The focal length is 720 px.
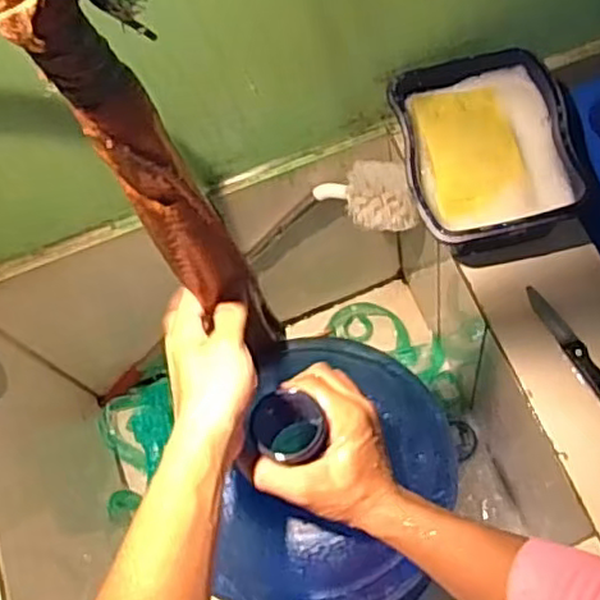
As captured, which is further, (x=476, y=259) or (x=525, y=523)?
(x=525, y=523)

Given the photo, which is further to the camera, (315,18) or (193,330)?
(315,18)

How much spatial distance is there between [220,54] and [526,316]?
0.372m

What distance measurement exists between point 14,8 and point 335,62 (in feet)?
1.557

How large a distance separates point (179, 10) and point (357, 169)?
0.852 ft

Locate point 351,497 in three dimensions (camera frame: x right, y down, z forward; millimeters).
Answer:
(40, 143, 522)

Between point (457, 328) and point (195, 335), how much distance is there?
60.7cm

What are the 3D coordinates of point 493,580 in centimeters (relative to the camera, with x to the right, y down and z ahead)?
(13.5, 19.4, 48.2)

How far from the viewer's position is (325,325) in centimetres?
113.7

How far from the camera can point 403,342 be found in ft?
3.556

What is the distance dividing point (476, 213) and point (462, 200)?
0.020 metres

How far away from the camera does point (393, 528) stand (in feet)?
1.689

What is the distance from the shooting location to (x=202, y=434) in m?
0.467

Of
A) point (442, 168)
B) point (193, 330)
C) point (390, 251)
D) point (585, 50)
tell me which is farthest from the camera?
point (390, 251)

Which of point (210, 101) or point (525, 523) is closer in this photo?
point (210, 101)

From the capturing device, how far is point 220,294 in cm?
52.6

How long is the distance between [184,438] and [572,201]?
418mm

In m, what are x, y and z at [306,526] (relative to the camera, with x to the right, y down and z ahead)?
(0.008, 0.183, 0.587)

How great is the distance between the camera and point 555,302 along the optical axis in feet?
2.263

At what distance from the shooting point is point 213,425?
471 millimetres

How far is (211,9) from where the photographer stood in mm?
616

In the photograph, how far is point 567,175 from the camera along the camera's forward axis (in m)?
0.660

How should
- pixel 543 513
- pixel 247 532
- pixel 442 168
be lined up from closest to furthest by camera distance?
pixel 247 532, pixel 442 168, pixel 543 513
